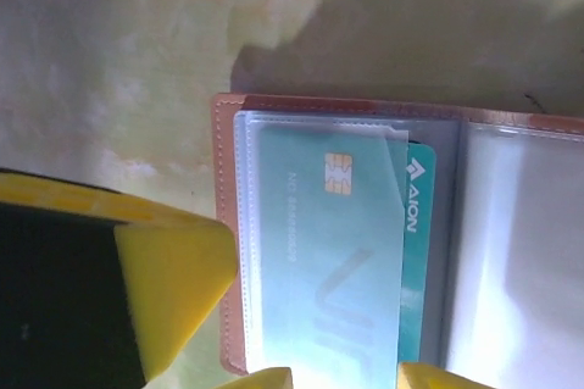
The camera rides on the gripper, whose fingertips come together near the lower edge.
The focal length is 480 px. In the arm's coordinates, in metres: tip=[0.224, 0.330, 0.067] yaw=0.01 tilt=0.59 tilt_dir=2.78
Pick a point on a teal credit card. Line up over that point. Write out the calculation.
Teal credit card: pixel (333, 262)
Going straight down, the gripper lands at: (422, 310)
Error right in the image ≈ -0.027 m
Error up in the image ≈ 0.009 m
Image right, in the arm's axes = (cos(yaw), sin(yaw)) = (cos(0.01), sin(0.01)) = (1.000, 0.010)
Image up, in the arm's axes = (-sin(yaw), cos(yaw)) = (-0.010, 1.000)
Move = error right × image right + error up × image up = -0.027 × (1.000, 0.010) + 0.009 × (-0.010, 1.000) = (-0.027, 0.009) m
New position = tip + move = (0.224, 0.330) + (-0.027, 0.009) = (0.197, 0.339) m
Distance to move = √((-0.027)² + 0.009²) = 0.028 m
Lined up before moving (within 0.02 m)? 0.028 ≥ 0.02, so no
